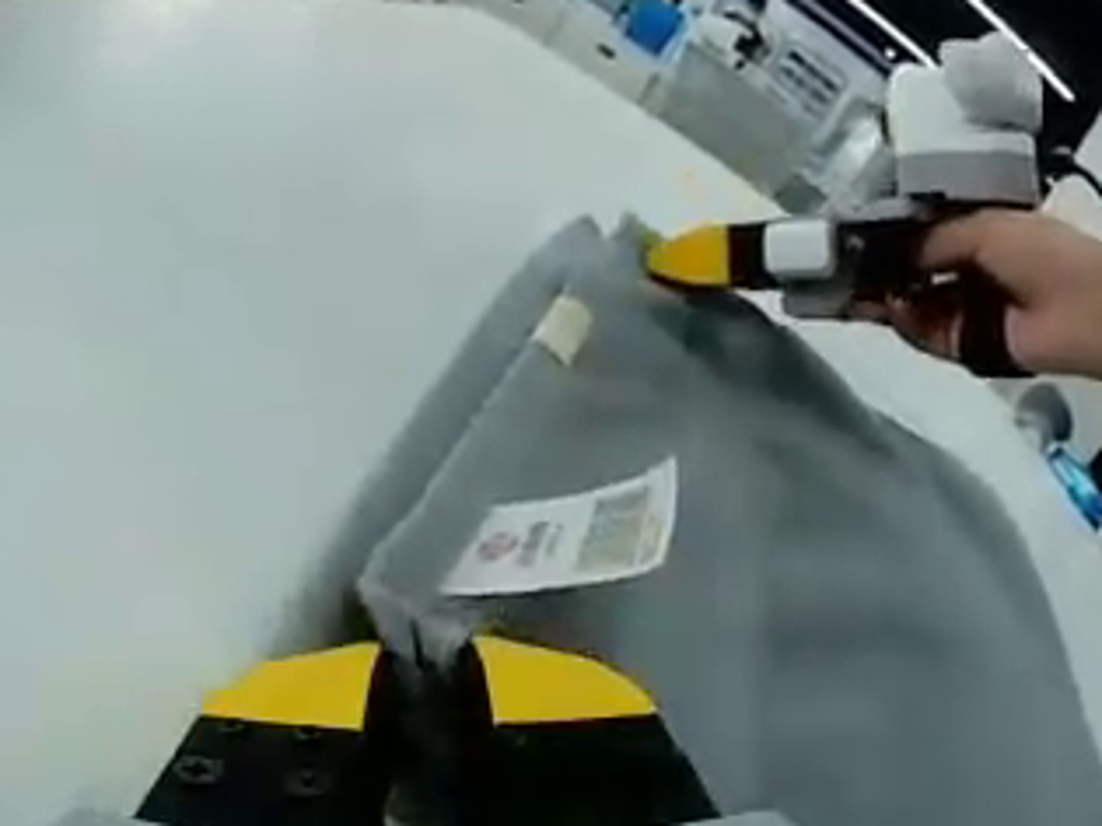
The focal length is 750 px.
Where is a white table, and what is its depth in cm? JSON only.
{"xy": [134, 299], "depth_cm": 17.6}
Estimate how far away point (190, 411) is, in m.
0.158
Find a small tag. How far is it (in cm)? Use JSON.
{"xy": [568, 330], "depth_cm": 25.6}
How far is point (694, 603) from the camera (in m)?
0.174
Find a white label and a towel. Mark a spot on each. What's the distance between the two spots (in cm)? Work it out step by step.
White label: pixel (564, 530), depth ≈ 14.5 cm
Towel: pixel (834, 579), depth ≈ 21.4 cm
Difference across the image ≈ 11.5 cm
Depth difference = 21.4 − 14.5 = 6.9 cm
Total distance = √(difference across the image² + depth difference²) = √(11.5² + 6.9²) = 13.4 cm
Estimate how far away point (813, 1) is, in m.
5.612
